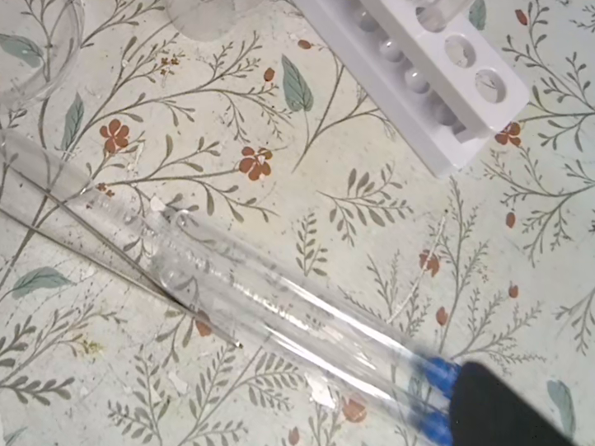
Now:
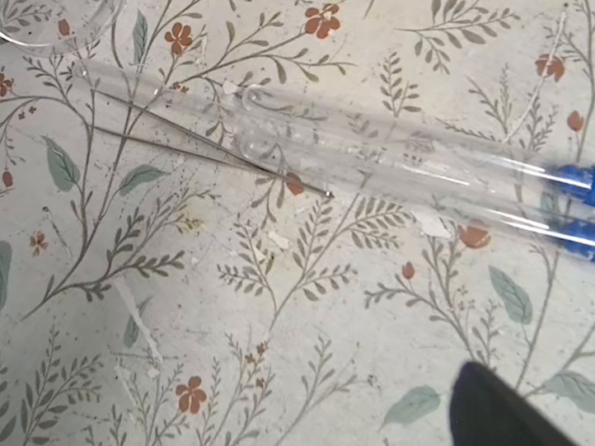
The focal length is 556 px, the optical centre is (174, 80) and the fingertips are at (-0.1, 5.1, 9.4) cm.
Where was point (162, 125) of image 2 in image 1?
[78, 227]
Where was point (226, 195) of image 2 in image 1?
[132, 322]
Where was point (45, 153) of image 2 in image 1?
out of view
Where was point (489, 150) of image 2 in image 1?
[376, 328]
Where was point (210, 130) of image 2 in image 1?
[129, 245]
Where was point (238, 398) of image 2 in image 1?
out of view
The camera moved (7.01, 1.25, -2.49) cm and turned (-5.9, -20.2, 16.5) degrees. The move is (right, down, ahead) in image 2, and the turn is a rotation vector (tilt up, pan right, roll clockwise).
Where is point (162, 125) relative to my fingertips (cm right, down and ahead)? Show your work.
In image 1: (78, 227)
Lens distortion: small
With the camera's turn undone = (78, 227) rotated by (5.9, 20.2, -16.5) degrees = (311, 162)
Disparity in x = 311 - 162 = 149 px
Pixels from centre = 311 - 174 = 137 px
Depth = (focal length * move right - pixels from centre * move ahead) / disparity = (556 * 7.01 - 137 * (-2.49)) / 149 = (3897.56 - (-341.13)) / 149 = 4238.69 / 149 = 28.4 cm
Right of the camera = (x - centre x) * depth / focal length = (162 - 174) * 28.4 / 556 = -0.6 cm
Down from the camera = (y - centre y) * depth / focal length = (125 - 80) * 28.4 / 556 = 2.3 cm
From the fingertips = (right, down, depth) - fingertips = (-0.6, 2.3, 28.4) - (-0.1, 5.1, 9.4) = (-0.5, -2.8, 19.0) cm
Between the fingers? no
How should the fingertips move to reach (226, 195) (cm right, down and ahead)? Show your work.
In image 1: (132, 322)
Lens distortion: small
With the camera's turn undone = (132, 322) rotated by (5.9, 20.2, -16.5) degrees = (393, 242)
Disparity in x = 393 - 226 = 167 px
Pixels from centre = 393 - 174 = 219 px
Depth = (focal length * move right - pixels from centre * move ahead) / disparity = (556 * 7.01 - 219 * (-2.49)) / 167 = (3897.56 - (-545.31)) / 167 = 4442.87 / 167 = 26.6 cm
Right of the camera ~ 2.5 cm
Down from the camera ~ 5.2 cm
From the fingertips = (right, down, depth) - fingertips = (2.5, 5.2, 26.6) - (-0.1, 5.1, 9.4) = (2.6, 0.1, 17.2) cm
Between the fingers? no
